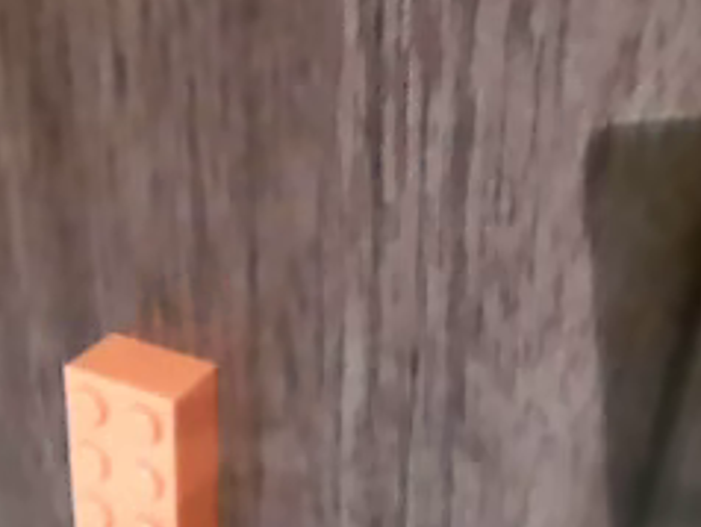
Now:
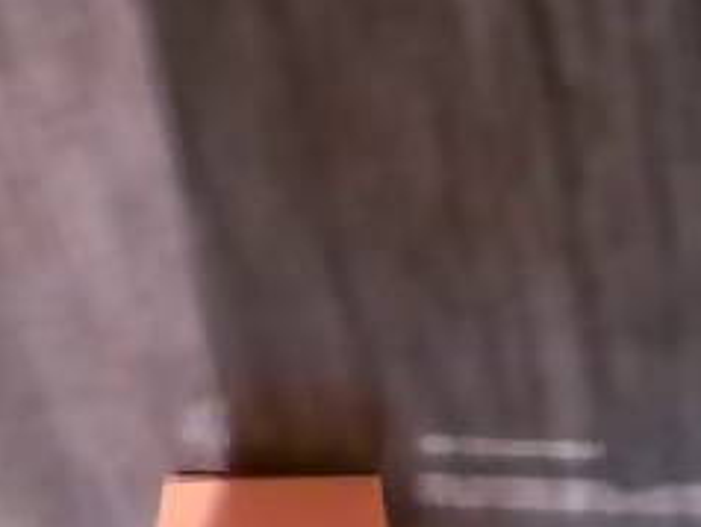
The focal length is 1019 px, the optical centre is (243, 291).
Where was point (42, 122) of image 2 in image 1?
[129, 129]
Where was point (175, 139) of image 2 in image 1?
[189, 161]
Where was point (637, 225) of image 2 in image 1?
[404, 291]
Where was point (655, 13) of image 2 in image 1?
[427, 179]
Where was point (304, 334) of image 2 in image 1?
[229, 291]
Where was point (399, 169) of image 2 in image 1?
[293, 216]
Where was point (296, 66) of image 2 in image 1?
[254, 144]
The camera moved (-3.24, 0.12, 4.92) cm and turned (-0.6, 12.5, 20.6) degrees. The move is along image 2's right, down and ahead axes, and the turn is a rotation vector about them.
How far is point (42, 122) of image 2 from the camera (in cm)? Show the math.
In image 1: (129, 129)
Lens distortion: small
Corrected for the turn = (129, 129) rotated by (0.6, -12.5, -20.6) degrees = (-157, 203)
Parallax in x = -157 − 42 = -199 px
Pixels from centre = -157 − 243 = -400 px
Depth = (focal length × move right − pixels from centre × move ahead) / parallax = (1019 × (-3.24) − (-400) × 4.92) / (-199) = (-3301.56 − (-1968)) / (-199) = -1333.56 / (-199) = 6.7 cm
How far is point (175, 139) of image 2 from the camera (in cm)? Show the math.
In image 1: (189, 161)
Lens distortion: small
Corrected for the turn = (189, 161) rotated by (0.6, -12.5, -20.6) degrees = (-83, 214)
Parallax in x = -83 − 175 = -258 px
Pixels from centre = -83 − 243 = -326 px
Depth = (focal length × move right − pixels from centre × move ahead) / parallax = (1019 × (-3.24) − (-326) × 4.92) / (-258) = (-3301.56 − (-1603.92)) / (-258) = -1697.64 / (-258) = 6.6 cm
